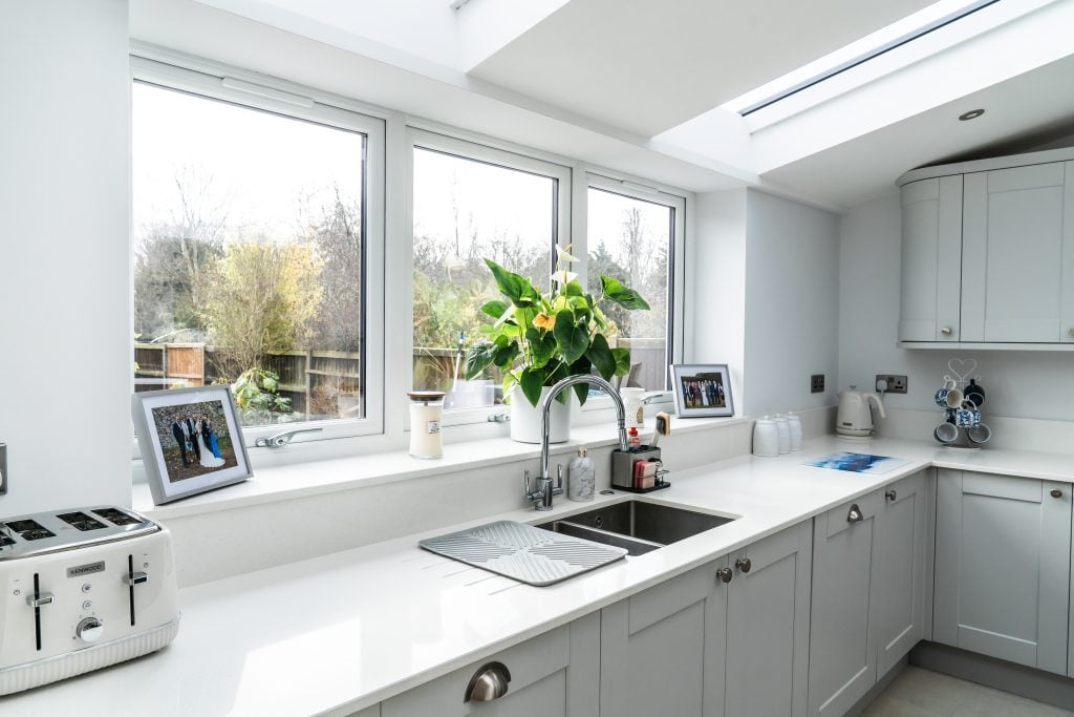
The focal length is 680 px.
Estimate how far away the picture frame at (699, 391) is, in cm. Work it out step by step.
Edges: (673, 391), (732, 391)
Physical size ≈ 25.5 cm
Size in pixels = 732 − 673 = 59 px
Distance = focal length × physical size / size in pixels = 680 × 25.5 / 59 = 293.9 cm
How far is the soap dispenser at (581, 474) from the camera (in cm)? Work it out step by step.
Edges: (580, 447), (581, 501)
Physical size ≈ 16.5 cm
Size in pixels = √((581 − 580)² + (501 − 447)²) = 54 px
Distance = focal length × physical size / size in pixels = 680 × 16.5 / 54 = 207.8 cm
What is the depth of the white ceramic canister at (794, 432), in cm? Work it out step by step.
Edges: (793, 413), (798, 450)
Physical size ≈ 17.3 cm
Size in pixels = √((798 − 793)² + (450 − 413)²) = 37 px
Distance = focal length × physical size / size in pixels = 680 × 17.3 / 37 = 317.9 cm
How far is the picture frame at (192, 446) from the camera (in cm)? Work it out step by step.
Edges: (177, 388), (203, 493)
Physical size ≈ 23.5 cm
Size in pixels = √((203 − 177)² + (493 − 388)²) = 108 px
Distance = focal length × physical size / size in pixels = 680 × 23.5 / 108 = 148.0 cm
